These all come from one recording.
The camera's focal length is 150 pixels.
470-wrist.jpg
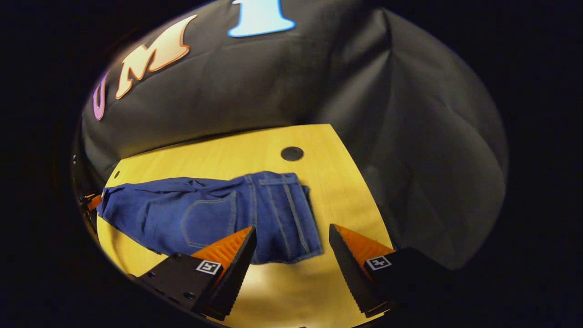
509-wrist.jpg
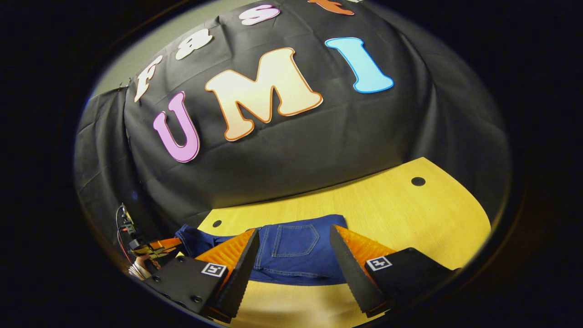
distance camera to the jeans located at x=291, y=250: 30.3 centimeters
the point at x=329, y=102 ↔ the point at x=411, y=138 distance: 42.5 centimeters
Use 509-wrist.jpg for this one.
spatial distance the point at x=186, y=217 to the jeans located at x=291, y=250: 82.5 centimeters
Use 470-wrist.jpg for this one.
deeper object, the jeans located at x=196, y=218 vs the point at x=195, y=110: The point at x=195, y=110
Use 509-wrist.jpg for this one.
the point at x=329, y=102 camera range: 45.9 centimeters
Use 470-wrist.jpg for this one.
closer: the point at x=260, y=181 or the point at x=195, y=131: The point at x=260, y=181
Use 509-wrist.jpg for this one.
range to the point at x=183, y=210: 70.0 centimeters
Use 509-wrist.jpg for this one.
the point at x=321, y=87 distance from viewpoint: 44.1 centimeters
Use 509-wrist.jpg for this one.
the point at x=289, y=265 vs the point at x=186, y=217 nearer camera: The point at x=289, y=265
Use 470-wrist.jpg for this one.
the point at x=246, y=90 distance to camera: 30.9 centimeters
